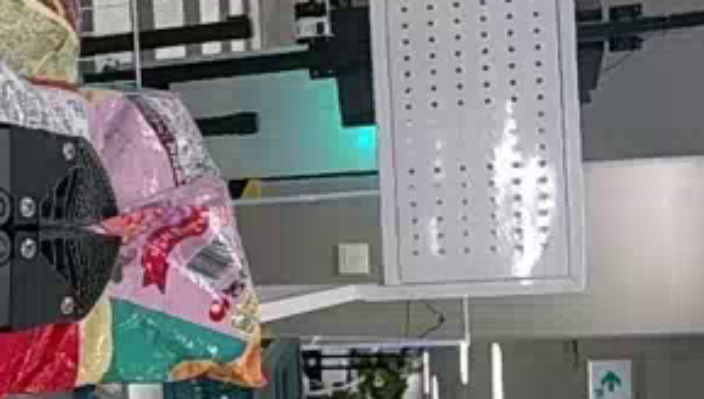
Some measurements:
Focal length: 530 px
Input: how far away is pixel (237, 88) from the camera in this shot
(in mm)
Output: Approx. 2222 millimeters
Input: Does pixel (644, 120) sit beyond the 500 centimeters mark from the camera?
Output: No
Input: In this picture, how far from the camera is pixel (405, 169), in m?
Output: Approx. 0.529 meters
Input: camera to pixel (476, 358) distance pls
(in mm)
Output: Approx. 3104 millimeters
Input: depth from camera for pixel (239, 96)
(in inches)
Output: Approx. 87.3 inches
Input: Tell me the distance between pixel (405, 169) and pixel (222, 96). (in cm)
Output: Approx. 183.9 centimeters
